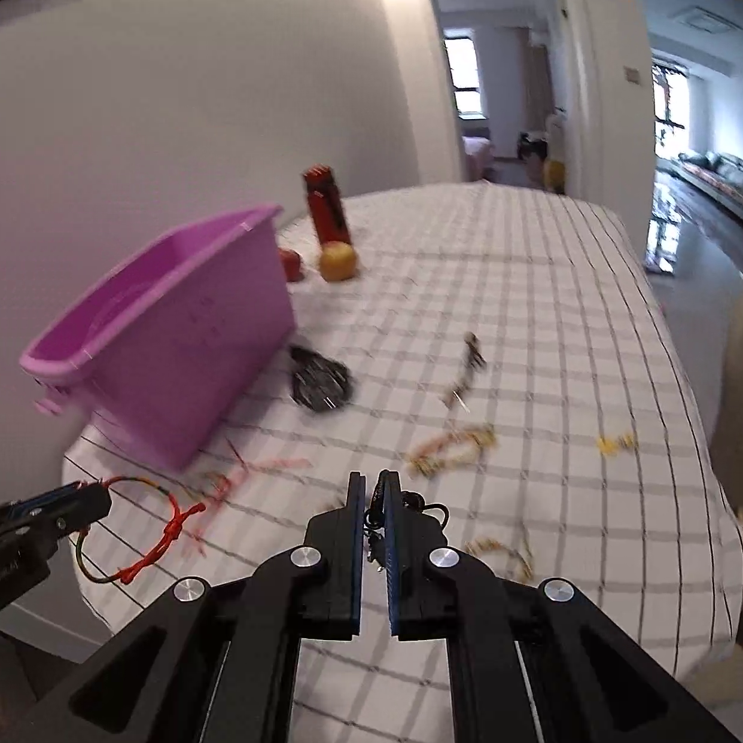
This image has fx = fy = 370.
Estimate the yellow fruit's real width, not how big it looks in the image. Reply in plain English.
6.7 centimeters
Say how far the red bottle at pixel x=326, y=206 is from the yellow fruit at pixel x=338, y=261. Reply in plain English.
Somewhere around 18.1 centimeters.
